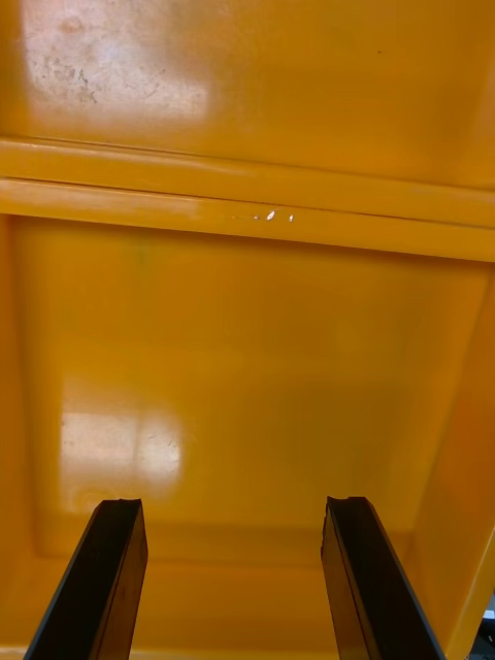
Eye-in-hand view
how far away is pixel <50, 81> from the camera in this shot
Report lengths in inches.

8.5

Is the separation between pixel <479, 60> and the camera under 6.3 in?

No.

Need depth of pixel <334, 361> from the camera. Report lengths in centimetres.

27.4

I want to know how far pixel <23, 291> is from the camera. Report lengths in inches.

9.9

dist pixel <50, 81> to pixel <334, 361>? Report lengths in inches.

9.3

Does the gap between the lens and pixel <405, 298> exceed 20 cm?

Yes.

